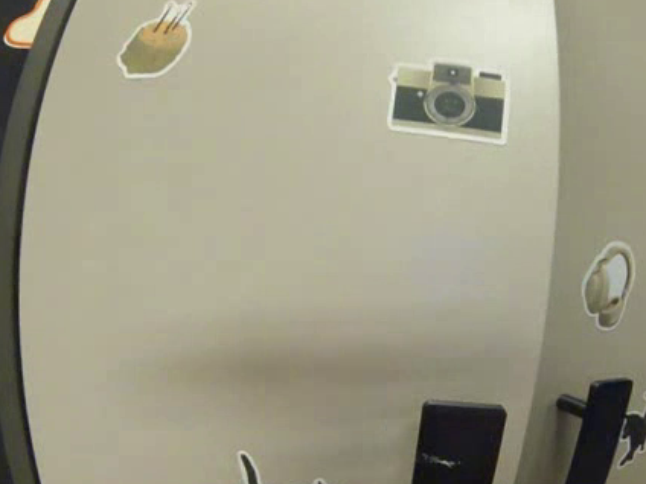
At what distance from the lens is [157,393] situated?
15.5 cm

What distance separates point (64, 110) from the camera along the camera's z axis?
161mm

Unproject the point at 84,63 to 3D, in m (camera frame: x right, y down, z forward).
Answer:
(-0.092, -0.080, 0.161)

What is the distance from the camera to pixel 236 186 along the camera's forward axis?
0.515ft

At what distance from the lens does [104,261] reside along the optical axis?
15.8 centimetres

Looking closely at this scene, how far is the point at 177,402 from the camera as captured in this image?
0.155 meters

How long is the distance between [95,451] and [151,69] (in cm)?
16.1

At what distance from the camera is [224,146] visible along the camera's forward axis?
15.8 centimetres

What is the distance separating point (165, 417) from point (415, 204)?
0.119 meters

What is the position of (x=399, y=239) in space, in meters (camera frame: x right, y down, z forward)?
(0.024, -0.001, 0.155)

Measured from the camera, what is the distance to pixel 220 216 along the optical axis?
15.7 centimetres

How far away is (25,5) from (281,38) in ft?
2.173

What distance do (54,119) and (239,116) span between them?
0.074 meters

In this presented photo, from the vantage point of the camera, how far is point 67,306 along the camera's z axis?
158mm

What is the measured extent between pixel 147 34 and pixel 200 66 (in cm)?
3.0

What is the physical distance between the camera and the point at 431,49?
157mm

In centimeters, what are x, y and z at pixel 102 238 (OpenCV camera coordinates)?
(-7.6, -0.3, 15.8)
